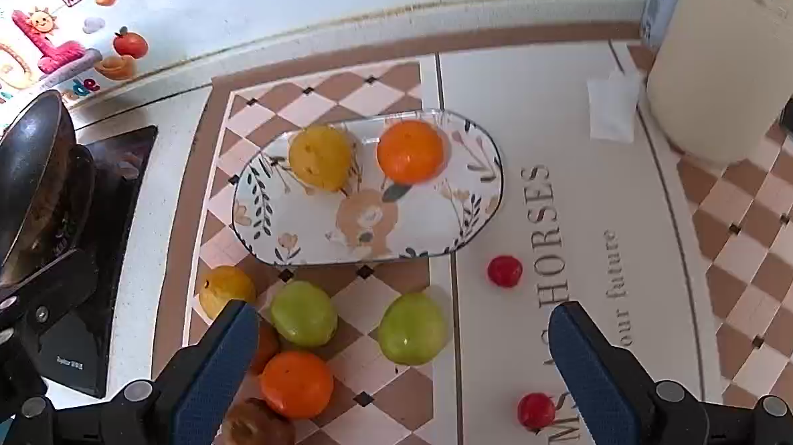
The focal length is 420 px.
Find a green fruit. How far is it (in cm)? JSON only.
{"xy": [302, 311], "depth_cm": 33.3}
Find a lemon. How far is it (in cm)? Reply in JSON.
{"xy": [321, 154], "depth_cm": 38.5}
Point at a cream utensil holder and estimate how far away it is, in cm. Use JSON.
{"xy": [737, 51], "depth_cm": 24.9}
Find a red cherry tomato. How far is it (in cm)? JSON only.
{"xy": [503, 271], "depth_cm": 34.2}
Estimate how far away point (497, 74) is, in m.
0.47
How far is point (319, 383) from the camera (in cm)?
31.1
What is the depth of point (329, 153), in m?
0.39
